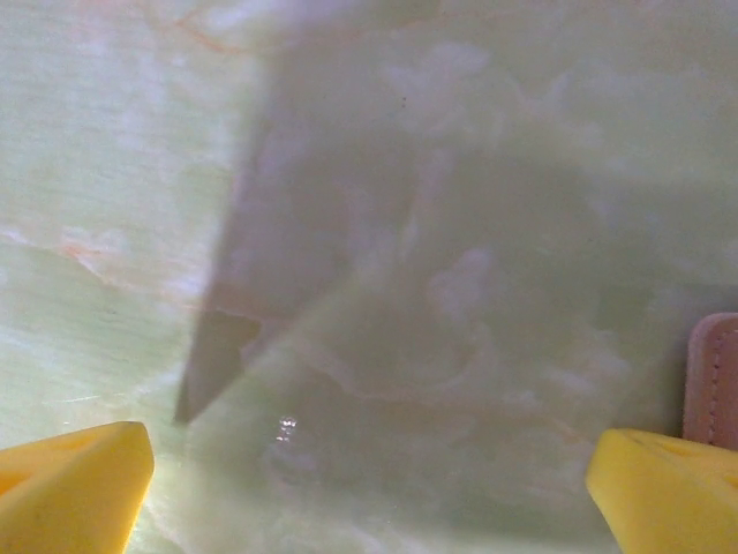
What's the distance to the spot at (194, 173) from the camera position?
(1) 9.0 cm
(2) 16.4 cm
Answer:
1
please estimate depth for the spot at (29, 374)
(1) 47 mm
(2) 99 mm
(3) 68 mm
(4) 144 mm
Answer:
2
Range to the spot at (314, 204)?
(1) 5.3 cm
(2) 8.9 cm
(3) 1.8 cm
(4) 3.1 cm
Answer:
2
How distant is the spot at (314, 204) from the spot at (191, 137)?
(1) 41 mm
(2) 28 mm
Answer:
2
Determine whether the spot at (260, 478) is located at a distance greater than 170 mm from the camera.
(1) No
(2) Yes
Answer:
1
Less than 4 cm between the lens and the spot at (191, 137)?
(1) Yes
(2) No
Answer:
2
